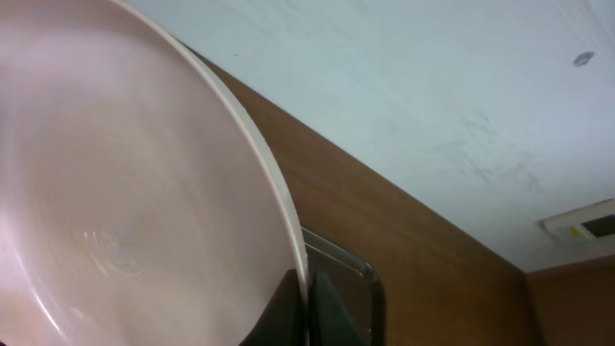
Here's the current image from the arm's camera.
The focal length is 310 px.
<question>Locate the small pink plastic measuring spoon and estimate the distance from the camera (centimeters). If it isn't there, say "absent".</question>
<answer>absent</answer>
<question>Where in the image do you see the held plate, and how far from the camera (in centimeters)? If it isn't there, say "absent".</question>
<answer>(125, 192), 13.3 cm</answer>
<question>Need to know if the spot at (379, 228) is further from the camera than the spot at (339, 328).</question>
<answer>yep</answer>
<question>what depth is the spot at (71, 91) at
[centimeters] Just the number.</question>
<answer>12.3</answer>
